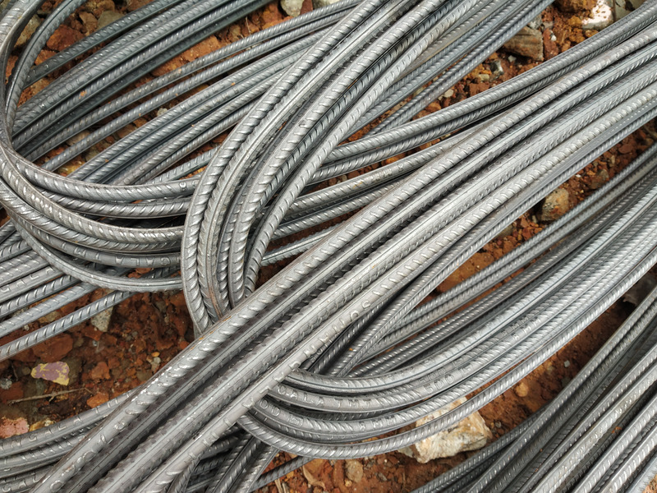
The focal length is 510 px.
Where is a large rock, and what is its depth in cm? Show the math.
Location: (450, 437)
Edges: (402, 453), (485, 424)
Apparent size = √((485 - 402)² + (453 - 424)²) = 88 px
True size ≈ 7.0 cm
Depth = focal length · true size / apparent size = 510 · 7.0 / 88 = 40.6 cm
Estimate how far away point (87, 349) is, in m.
0.404
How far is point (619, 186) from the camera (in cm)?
44.2
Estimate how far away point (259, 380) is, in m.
0.278
